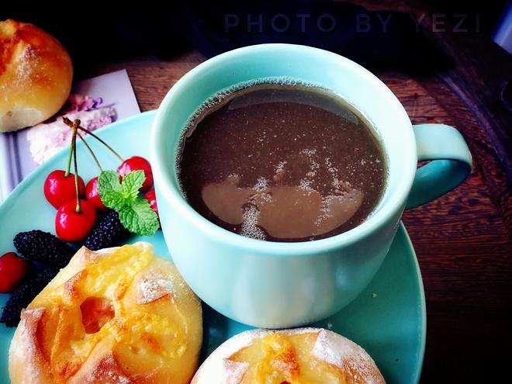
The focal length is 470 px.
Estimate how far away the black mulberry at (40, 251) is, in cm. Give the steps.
Edges: (13, 239), (73, 255)
True span: about 2.7 cm
Span in the image = sqrt((73 - 13)^2 + (255 - 239)^2) = 62 px
Depth = focal length * true span / span in the image = 470 * 2.7 / 62 = 20.5 cm
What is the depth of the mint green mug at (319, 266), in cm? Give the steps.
Edges: (151, 167), (473, 167)
True span: about 11.3 cm
Span in the image = 473 - 151 = 322 px
Depth = focal length * true span / span in the image = 470 * 11.3 / 322 = 16.5 cm
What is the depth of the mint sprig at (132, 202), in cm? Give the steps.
Edges: (115, 171), (135, 234)
True span: about 2.9 cm
Span in the image = sqrt((135 - 115)^2 + (234 - 171)^2) = 66 px
Depth = focal length * true span / span in the image = 470 * 2.9 / 66 = 20.7 cm
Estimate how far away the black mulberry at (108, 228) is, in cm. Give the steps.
Edges: (115, 212), (92, 250)
True span: about 2.0 cm
Span in the image = sqrt((115 - 92)^2 + (250 - 212)^2) = 44 px
Depth = focal length * true span / span in the image = 470 * 2.0 / 44 = 21.4 cm
